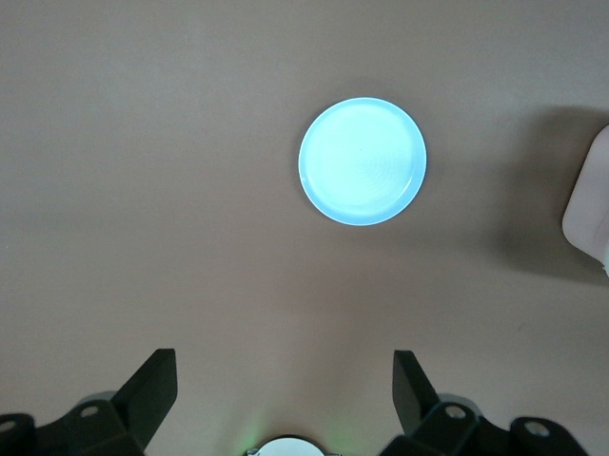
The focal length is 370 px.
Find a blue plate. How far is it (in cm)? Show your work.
Position in the image: (363, 161)
Edge pixels: (362, 98), (362, 225)
Apparent span = 225 − 98 = 127 px
True span ≈ 18.5 cm
Depth = focal length × true span ÷ apparent span = 370 × 18.5 ÷ 127 = 53.9 cm
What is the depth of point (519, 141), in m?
0.53
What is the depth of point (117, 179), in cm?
57.9
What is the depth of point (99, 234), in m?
0.61
